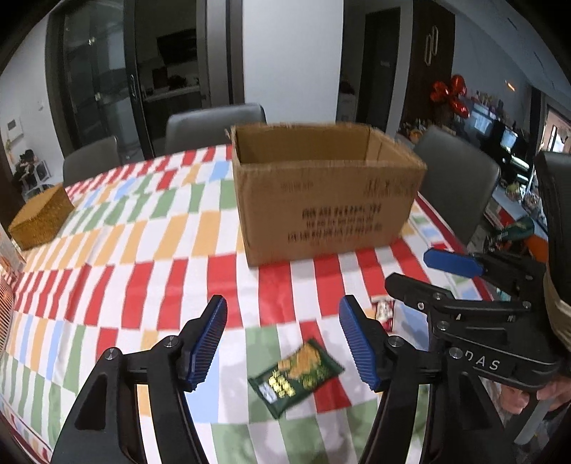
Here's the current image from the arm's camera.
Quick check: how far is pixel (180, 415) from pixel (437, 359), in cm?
It's about 9.4 cm.

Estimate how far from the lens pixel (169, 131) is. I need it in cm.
That's 63.4 cm.

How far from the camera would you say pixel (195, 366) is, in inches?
2.6 in from the camera.

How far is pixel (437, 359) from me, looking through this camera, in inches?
2.5 in from the camera.

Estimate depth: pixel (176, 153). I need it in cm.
Approximately 66.6 cm.

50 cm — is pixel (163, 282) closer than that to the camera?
yes

